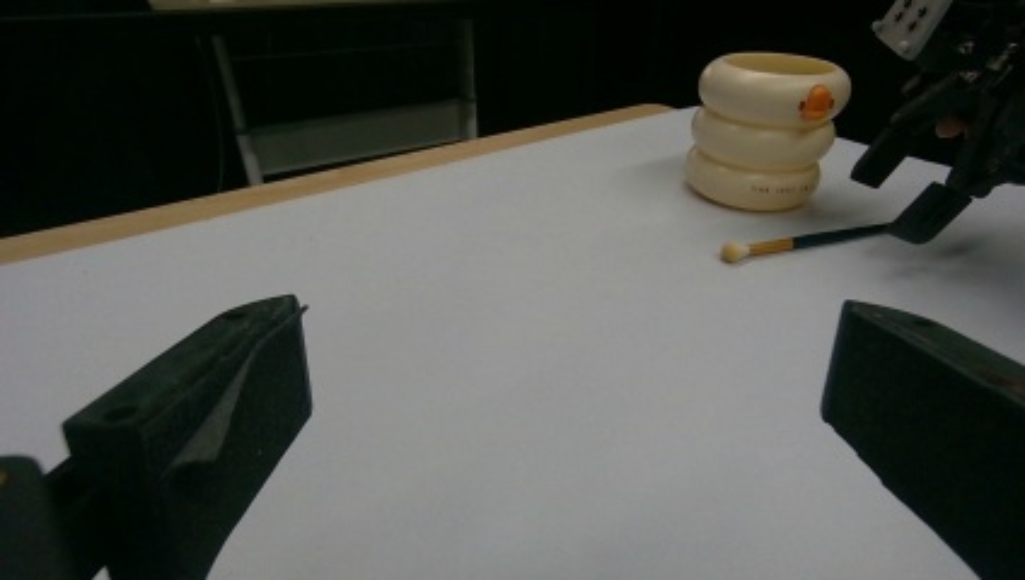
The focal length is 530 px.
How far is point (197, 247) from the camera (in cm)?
35.4
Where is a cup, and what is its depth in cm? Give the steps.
Pixel: (774, 95)
Edge pixels: (695, 118), (833, 143)
Span in pixels = sqrt((833 - 695)^2 + (143 - 118)^2) = 140 px
True span: about 9.8 cm
Depth = focal length * true span / span in pixels = 530 * 9.8 / 140 = 37.1 cm
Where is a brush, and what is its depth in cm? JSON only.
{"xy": [738, 250], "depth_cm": 34.1}
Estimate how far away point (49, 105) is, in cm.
127.1
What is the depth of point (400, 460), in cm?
21.2
